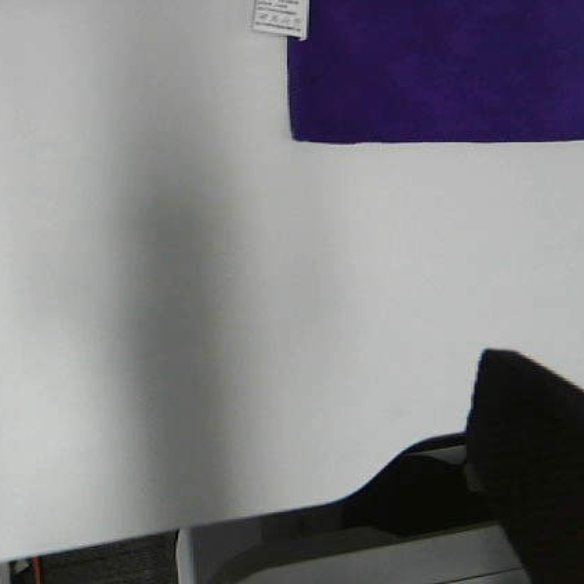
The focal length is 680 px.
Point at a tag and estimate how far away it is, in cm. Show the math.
Pixel: (283, 7)
Opposite edges: (255, 7), (308, 12)
Size in the image = √((308 - 255)² + (12 - 7)²) = 53 px
Physical size ≈ 2.8 cm
Depth = focal length · physical size / size in the image = 680 · 2.8 / 53 = 35.9 cm
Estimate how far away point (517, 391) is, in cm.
10.7
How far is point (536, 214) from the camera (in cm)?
37.4
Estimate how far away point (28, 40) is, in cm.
34.5
